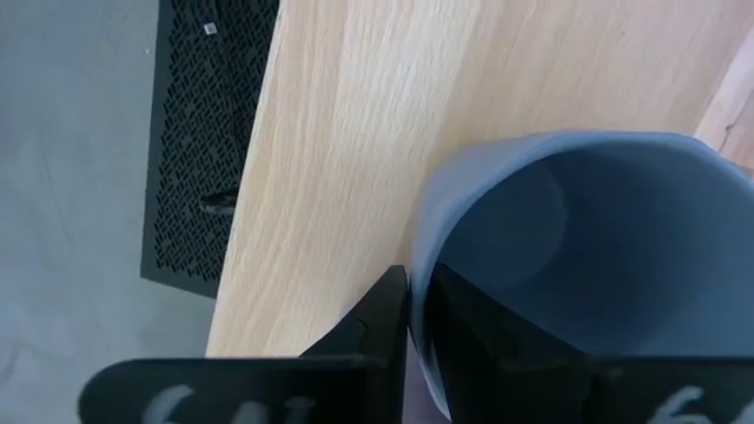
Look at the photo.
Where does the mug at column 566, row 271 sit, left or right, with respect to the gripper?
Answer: Right
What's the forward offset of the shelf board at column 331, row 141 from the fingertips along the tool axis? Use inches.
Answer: 3.6 in
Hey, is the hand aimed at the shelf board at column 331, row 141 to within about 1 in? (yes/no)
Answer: No
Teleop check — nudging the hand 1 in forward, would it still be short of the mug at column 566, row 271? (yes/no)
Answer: Yes
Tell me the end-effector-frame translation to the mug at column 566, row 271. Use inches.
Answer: 2.6 in to the right, 0.8 in down, 1.8 in forward
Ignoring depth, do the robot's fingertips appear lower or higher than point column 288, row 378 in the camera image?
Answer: Higher
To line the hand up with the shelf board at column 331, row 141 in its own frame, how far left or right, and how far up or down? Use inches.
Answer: 1.4 in to the left, 1.0 in up
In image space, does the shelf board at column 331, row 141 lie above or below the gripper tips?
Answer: Above
